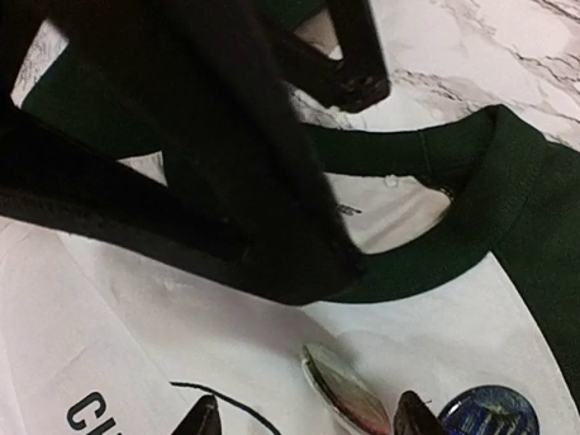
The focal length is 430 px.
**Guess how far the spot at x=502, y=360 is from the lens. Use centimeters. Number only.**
14.6

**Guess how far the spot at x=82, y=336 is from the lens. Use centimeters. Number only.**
21.0

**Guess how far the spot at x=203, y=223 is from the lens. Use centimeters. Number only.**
6.5

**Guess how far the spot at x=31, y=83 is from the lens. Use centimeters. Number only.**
32.4

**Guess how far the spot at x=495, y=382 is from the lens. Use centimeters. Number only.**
14.4

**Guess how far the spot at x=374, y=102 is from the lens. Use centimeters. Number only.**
11.3

